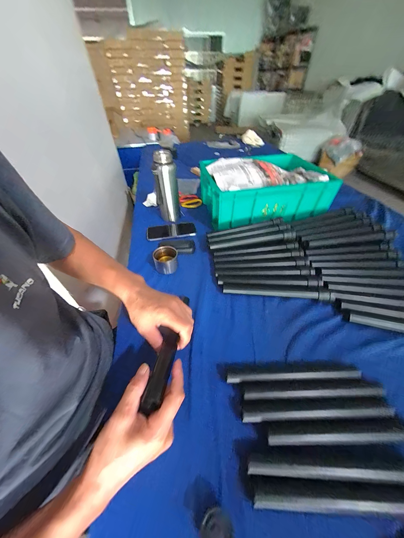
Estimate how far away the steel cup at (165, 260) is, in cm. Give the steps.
Edges: (165, 245), (165, 274)
True size ≈ 7.8 cm
Size in the image = 274 − 245 = 29 px
Focal length ≈ 190 px
Distance from the camera = focal length × true size ÷ size in the image = 190 × 7.8 ÷ 29 = 51.1 cm
